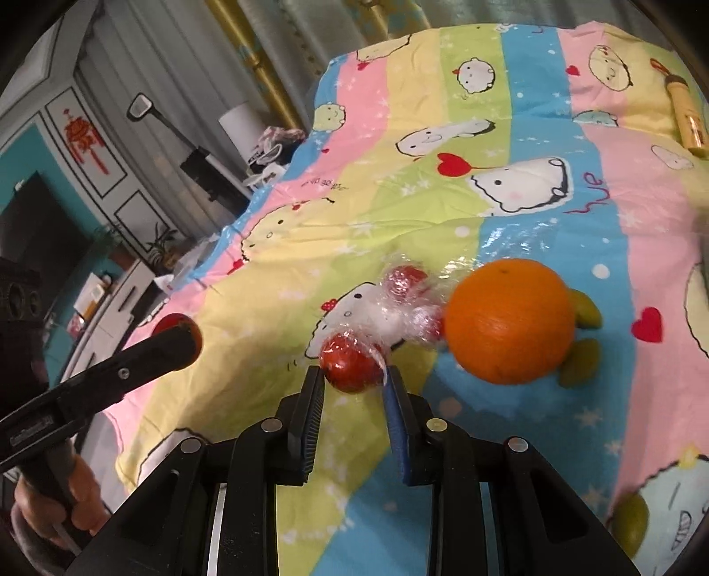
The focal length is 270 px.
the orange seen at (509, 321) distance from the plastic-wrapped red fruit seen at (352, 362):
6.8 centimetres.
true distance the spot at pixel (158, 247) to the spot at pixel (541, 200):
250.5 centimetres.
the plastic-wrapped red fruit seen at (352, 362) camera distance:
11.7 centimetres.
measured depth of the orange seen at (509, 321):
9.5 centimetres.
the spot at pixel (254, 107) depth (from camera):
97.9 centimetres.
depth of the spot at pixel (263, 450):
6.6 centimetres.
